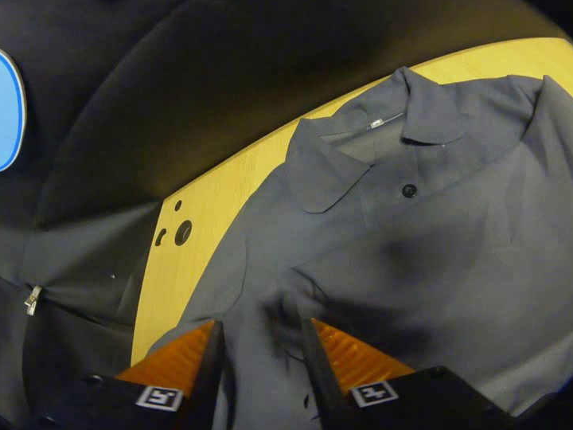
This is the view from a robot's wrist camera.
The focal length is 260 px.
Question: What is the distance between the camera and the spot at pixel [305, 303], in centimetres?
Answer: roughly 23.8 cm

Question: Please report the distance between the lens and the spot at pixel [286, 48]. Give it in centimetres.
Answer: roughly 23.2 cm

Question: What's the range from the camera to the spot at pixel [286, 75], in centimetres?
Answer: roughly 27.6 cm

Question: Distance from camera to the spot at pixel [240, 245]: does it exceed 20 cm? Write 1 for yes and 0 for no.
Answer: 1

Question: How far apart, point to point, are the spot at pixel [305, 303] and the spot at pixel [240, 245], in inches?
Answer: roughly 5.3 in

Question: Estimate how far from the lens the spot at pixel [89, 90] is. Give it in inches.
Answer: roughly 7.9 in

